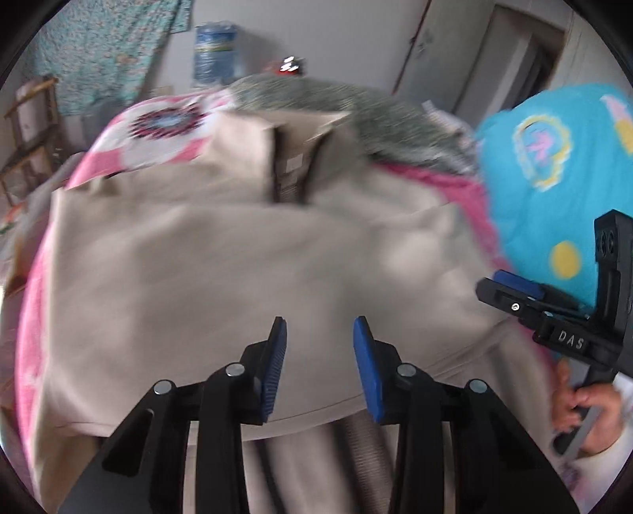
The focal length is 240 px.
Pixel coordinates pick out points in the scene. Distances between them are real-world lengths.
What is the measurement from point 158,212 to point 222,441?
190 millimetres

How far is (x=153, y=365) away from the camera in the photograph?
0.115 m

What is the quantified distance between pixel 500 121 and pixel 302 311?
18.62 inches

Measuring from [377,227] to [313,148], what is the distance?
0.339 ft

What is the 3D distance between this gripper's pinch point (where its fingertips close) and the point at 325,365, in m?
0.031

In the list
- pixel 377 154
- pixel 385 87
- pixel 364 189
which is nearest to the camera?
pixel 364 189

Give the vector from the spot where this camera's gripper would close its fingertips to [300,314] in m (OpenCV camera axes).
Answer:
(-0.011, -0.002, 0.033)

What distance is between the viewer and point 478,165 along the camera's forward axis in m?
0.403

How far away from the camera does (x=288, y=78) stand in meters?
0.332

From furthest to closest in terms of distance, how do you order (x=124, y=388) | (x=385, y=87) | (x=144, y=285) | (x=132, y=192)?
(x=385, y=87) > (x=132, y=192) > (x=144, y=285) > (x=124, y=388)

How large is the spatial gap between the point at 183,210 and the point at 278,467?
0.200m

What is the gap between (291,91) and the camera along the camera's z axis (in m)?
0.299

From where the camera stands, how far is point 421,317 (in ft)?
0.627

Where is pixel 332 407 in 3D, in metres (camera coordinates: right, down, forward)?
(0.009, 0.084, 0.129)

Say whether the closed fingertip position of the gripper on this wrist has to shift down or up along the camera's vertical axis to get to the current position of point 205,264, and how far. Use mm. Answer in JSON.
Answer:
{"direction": "up", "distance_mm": 36}

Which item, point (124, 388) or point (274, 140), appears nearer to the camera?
point (124, 388)

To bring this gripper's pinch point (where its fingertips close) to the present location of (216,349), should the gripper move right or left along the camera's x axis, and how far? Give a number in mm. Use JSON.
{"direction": "left", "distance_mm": 61}

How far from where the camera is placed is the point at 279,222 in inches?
8.02

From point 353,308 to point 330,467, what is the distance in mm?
115

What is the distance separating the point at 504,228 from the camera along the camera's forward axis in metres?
0.327

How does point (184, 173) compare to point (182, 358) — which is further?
point (184, 173)

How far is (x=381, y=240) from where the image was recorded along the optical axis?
0.233 metres

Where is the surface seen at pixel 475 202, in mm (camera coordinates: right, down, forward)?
(311, -125, 392)

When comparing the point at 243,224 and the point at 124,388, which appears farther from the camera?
the point at 243,224

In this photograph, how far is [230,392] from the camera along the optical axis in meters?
0.067

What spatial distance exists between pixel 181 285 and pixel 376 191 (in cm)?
22.2

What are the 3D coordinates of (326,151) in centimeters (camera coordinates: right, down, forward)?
(1.1, -12.5, 24.6)
